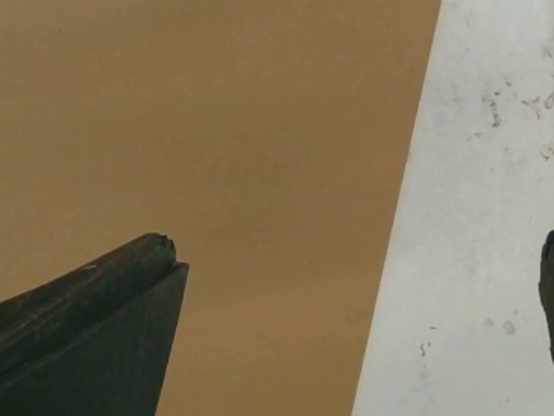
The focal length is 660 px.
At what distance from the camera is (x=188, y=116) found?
0.36 metres

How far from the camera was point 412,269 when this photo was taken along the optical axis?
1.333ft

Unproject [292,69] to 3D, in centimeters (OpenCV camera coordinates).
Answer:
(0.9, -7.6, 35.9)

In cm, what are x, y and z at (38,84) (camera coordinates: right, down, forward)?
(-11.6, -6.2, 34.3)

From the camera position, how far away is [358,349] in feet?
1.36

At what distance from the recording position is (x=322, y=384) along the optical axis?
416mm

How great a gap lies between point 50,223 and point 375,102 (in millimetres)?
185

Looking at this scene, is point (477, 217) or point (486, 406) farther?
point (486, 406)

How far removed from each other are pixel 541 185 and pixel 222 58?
0.706 ft

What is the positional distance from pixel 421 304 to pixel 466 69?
0.15 meters

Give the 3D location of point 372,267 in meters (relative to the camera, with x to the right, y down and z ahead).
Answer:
(0.059, 0.036, 0.399)

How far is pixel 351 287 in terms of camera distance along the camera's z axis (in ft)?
1.31

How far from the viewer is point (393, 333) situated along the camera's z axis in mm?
416

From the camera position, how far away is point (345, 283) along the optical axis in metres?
0.40

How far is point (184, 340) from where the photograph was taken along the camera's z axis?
39.3 cm

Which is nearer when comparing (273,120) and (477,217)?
(273,120)

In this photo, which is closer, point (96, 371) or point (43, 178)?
point (96, 371)

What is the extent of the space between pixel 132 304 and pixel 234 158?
24.5 cm

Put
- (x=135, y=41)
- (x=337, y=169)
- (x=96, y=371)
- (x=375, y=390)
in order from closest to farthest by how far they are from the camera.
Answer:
(x=96, y=371)
(x=135, y=41)
(x=337, y=169)
(x=375, y=390)

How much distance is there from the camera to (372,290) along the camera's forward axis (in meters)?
0.40

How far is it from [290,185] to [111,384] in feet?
0.87

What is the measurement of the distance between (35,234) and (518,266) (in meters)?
0.29

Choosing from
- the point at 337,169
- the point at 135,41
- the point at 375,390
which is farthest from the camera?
the point at 375,390
